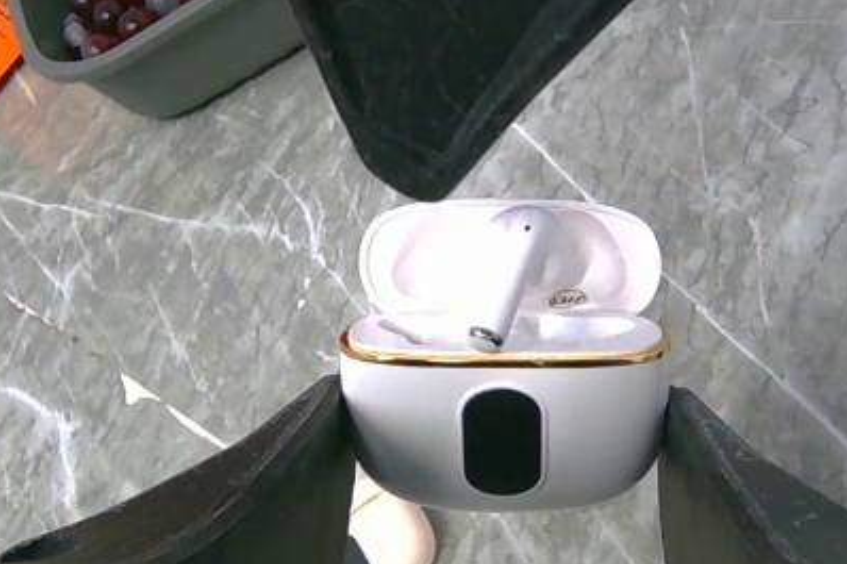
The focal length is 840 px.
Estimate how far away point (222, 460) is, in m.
0.104
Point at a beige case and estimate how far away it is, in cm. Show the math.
Pixel: (392, 533)
Edge pixels: (361, 554), (431, 563)
Size in pixels = sqrt((431 - 361)^2 + (563 - 554)^2) = 71 px
Physical size: about 2.4 cm
Distance = focal length * physical size / size in pixels = 840 * 2.4 / 71 = 28.4 cm
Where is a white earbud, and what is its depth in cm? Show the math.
Pixel: (530, 235)
Edge pixels: (469, 329), (542, 209)
Size in pixels = sqrt((542 - 469)^2 + (329 - 209)^2) = 140 px
Physical size: about 2.5 cm
Distance = focal length * physical size / size in pixels = 840 * 2.5 / 140 = 15.0 cm
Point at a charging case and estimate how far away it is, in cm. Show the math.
Pixel: (547, 422)
Edge pixels: (341, 355), (665, 355)
Size in pixels = 665 - 341 = 324 px
Physical size: about 5.0 cm
Distance = focal length * physical size / size in pixels = 840 * 5.0 / 324 = 13.0 cm
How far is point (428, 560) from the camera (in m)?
0.288
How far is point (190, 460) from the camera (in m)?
0.354
